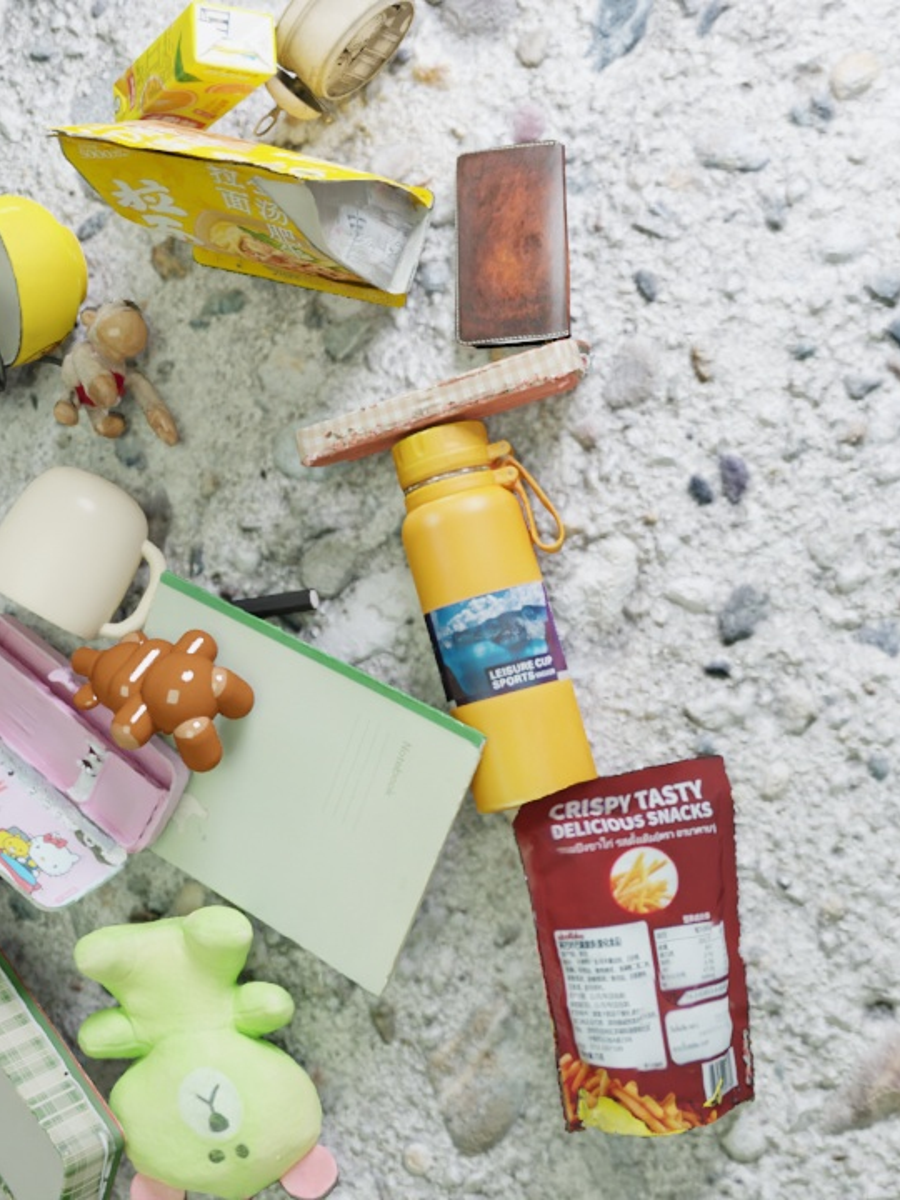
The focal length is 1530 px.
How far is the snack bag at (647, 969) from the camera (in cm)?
89.2
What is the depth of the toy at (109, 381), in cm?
104.7
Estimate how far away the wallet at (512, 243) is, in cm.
95.8
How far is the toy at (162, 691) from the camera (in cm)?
98.3
